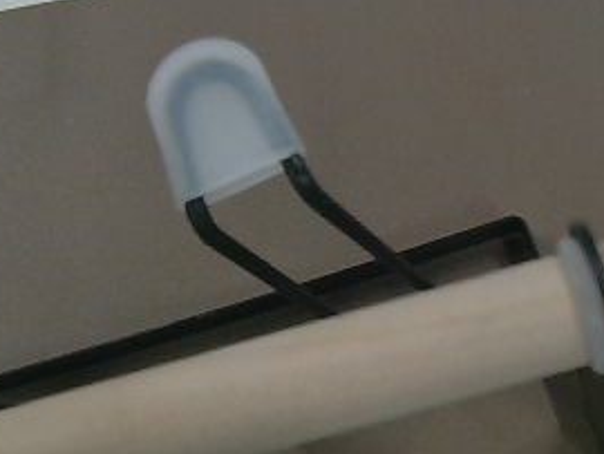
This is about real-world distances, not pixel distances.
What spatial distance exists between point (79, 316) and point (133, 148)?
0.06 metres

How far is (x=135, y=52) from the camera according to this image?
1.175ft

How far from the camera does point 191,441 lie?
12.7cm

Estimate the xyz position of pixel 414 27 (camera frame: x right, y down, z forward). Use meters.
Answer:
(0.036, -0.064, 0.335)

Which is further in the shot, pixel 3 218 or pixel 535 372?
pixel 3 218

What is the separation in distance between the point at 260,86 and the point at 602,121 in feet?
0.58

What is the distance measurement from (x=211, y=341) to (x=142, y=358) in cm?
2.2

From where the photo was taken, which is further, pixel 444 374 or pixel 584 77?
pixel 584 77

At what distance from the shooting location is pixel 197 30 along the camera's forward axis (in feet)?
1.16

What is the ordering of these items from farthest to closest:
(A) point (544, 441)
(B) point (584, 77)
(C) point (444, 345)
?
(B) point (584, 77) → (A) point (544, 441) → (C) point (444, 345)

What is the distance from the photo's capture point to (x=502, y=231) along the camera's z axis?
30.2cm

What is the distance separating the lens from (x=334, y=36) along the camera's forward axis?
34.1 cm

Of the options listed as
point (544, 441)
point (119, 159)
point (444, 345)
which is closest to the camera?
point (444, 345)

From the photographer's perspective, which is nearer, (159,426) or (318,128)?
(159,426)

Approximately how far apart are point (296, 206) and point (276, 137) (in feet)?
0.56

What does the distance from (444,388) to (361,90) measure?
0.22 meters

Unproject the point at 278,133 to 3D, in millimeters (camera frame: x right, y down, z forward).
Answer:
(-3, -14, 158)

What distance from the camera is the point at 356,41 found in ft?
1.11

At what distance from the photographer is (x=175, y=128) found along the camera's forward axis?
162 millimetres

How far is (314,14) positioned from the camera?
1.133 ft

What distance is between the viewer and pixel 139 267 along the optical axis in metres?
0.34

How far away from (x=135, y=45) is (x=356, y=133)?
0.08 metres

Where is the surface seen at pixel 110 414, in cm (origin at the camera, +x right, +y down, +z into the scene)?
(-2.3, 2.3, 12.8)
